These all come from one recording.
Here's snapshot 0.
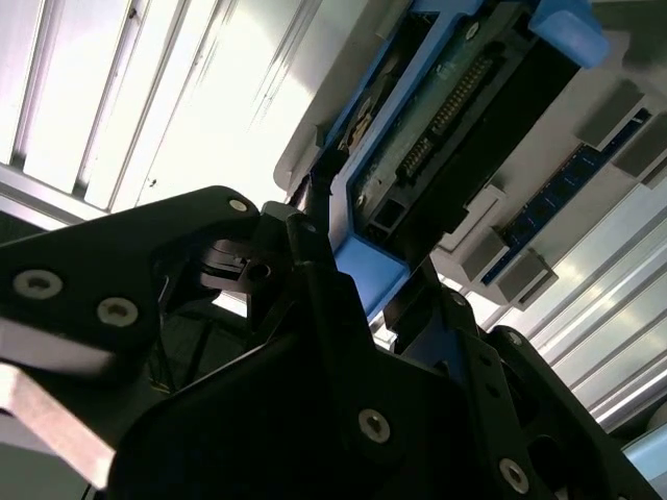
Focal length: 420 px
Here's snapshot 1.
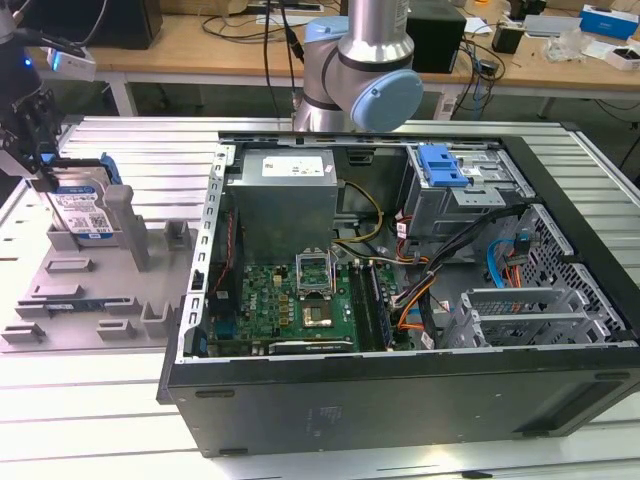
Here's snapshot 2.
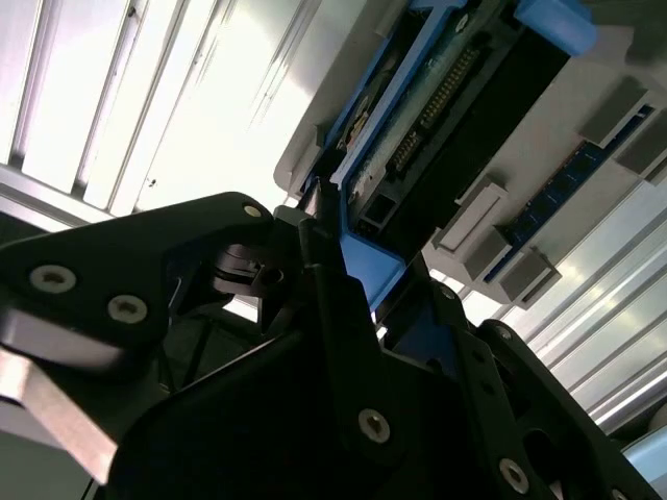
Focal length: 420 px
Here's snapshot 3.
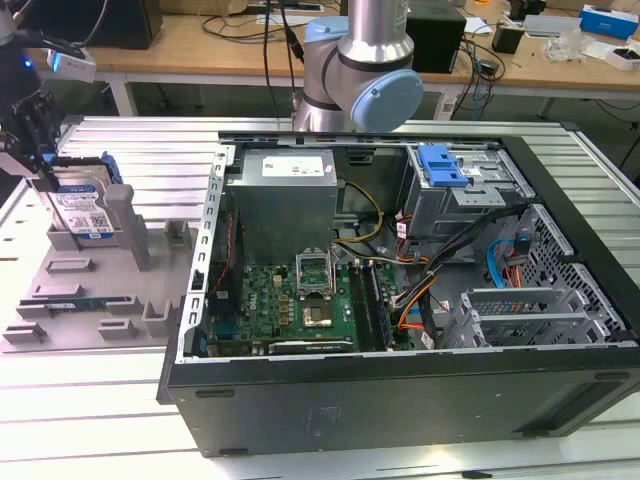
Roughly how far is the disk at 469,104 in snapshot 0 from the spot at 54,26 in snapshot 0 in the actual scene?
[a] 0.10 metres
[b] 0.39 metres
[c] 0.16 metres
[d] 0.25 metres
[d]
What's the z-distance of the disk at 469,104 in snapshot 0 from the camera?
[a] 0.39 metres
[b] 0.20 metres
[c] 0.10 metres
[c]
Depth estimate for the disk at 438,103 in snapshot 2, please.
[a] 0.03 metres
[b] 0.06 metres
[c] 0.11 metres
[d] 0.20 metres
[c]
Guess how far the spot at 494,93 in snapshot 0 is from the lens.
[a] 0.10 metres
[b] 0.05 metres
[a]
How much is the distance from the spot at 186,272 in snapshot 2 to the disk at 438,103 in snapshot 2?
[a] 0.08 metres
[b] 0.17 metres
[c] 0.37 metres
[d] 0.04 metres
[a]
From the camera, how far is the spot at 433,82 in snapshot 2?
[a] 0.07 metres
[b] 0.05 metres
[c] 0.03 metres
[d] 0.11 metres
[d]
